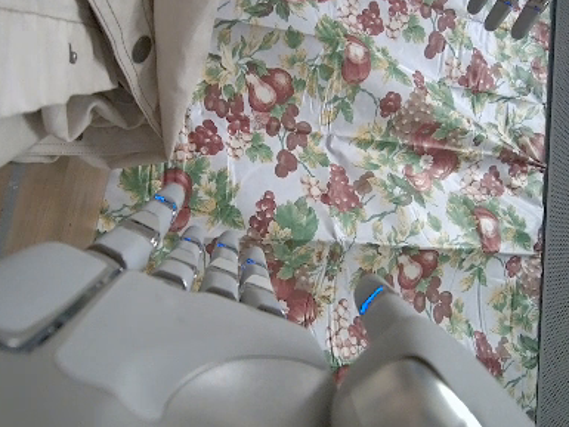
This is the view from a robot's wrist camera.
1. How far is the surface at (492, 82) from where the picture was taken?
The distance between the lens and the surface at (492, 82) is 71.2 centimetres.
2. How far is the surface at (565, 396) from where the picture was taken?
The distance between the lens and the surface at (565, 396) is 111.4 centimetres.
3. How far is the surface at (373, 56) from where the picture was taken?
The distance between the lens and the surface at (373, 56) is 61.7 centimetres.
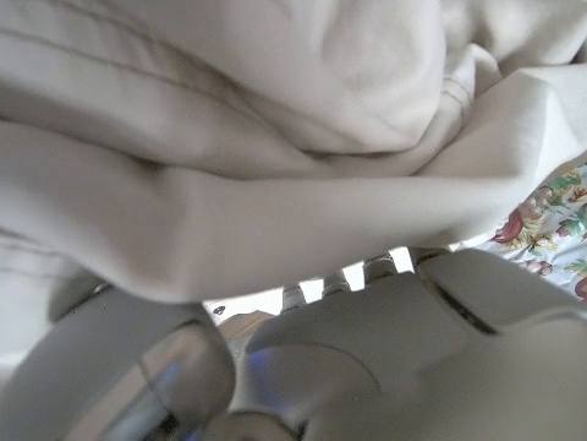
4. How far is the surface at (527, 202) from where the picture was taken?
The distance between the lens and the surface at (527, 202) is 38.1 centimetres.
5. How far is the surface at (550, 212) from where the picture was taken?
The distance between the lens and the surface at (550, 212) is 36.0 centimetres.
6. How far is the surface at (571, 186) from where the picture was taken?
The distance between the lens and the surface at (571, 186) is 34.7 centimetres.
